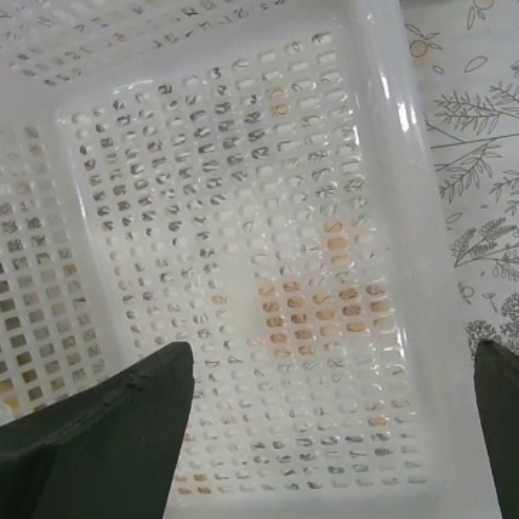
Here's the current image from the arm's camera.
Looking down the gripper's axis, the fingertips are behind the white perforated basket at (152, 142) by 19cm.
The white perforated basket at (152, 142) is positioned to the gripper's left.
